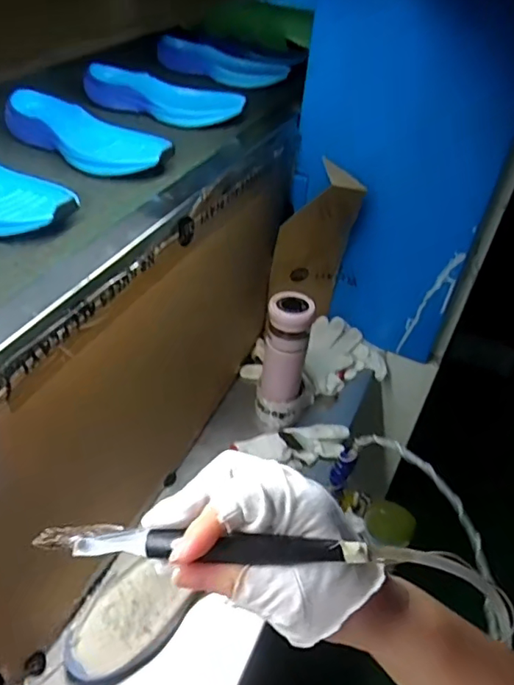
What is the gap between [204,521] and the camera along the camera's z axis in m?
0.270

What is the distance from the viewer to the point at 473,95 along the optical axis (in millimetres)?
743

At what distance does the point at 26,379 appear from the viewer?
447 millimetres

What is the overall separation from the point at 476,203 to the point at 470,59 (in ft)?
0.648

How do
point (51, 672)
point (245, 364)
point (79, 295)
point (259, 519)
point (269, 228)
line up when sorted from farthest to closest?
point (245, 364) → point (269, 228) → point (51, 672) → point (79, 295) → point (259, 519)

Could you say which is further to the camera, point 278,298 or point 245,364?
point 245,364

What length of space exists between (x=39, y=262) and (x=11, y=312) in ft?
0.265

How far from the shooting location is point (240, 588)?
27.2 cm

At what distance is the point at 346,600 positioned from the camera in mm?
273

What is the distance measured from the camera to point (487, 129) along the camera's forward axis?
753mm

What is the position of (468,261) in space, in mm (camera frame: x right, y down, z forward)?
(348, -134, 912)

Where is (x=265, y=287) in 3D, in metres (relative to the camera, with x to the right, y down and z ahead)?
(0.016, -0.099, 0.987)

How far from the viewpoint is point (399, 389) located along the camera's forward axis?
1.112 m

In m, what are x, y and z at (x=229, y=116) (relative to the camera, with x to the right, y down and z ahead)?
(-0.038, -0.319, 0.781)

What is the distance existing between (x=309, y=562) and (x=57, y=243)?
1.327ft

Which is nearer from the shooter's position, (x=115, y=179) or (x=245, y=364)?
(x=115, y=179)

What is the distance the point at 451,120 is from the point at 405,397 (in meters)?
0.543

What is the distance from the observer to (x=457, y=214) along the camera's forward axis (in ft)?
2.789

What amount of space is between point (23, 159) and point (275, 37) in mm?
462

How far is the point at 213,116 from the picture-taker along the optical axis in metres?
0.787

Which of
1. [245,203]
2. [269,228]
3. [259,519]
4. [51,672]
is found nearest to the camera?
[259,519]

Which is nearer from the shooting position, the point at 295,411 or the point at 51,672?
the point at 51,672

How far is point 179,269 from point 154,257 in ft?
0.653
